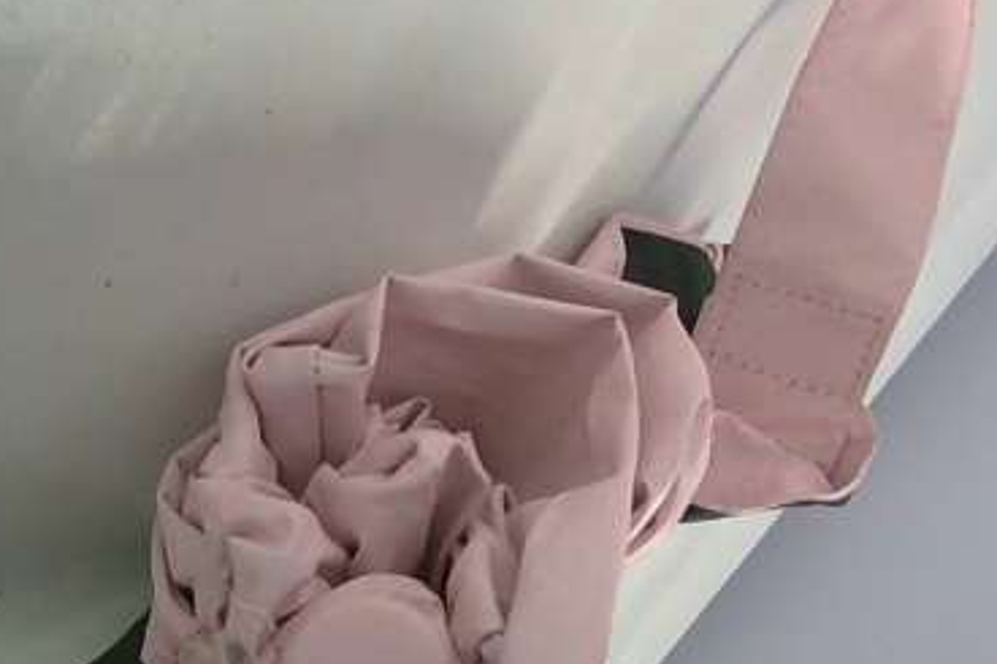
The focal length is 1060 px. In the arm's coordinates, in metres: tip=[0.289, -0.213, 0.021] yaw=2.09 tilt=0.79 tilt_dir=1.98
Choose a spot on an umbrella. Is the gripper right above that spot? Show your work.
Umbrella: at (394, 462)
Where the gripper would land: (266, 517)
Error right in the image ~ -0.002 m
Error up in the image ~ 0.043 m
Image right, in the arm's axes = (cos(yaw), sin(yaw)) = (cos(2.09), sin(2.09)) = (-0.496, 0.868)
Image up, in the arm's axes = (-sin(yaw), cos(yaw)) = (-0.868, -0.496)
Move = error right * image right + error up * image up = -0.002 * (-0.496, 0.868) + 0.043 * (-0.868, -0.496) = (-0.036, -0.023) m
New position = tip + move = (0.289, -0.213) + (-0.036, -0.023) = (0.253, -0.236) m
Distance to move = sqrt((-0.036)**2 + (-0.023)**2) = 0.043 m
Lined up (within 0.02 m)? 0.043 >= 0.02, so no
